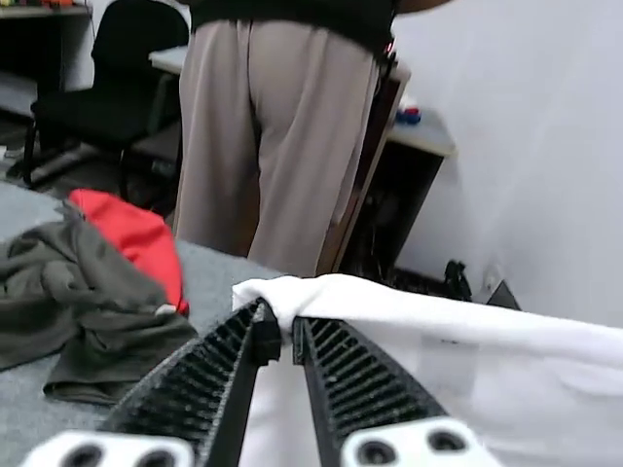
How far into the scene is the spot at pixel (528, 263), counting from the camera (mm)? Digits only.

1191

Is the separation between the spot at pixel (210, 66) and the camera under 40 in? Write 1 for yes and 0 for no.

1

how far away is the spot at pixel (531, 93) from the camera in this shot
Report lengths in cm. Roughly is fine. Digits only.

128

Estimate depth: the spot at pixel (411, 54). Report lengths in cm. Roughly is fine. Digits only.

136

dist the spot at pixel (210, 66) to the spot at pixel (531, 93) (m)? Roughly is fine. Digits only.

1.01

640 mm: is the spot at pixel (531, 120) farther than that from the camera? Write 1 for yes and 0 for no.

1

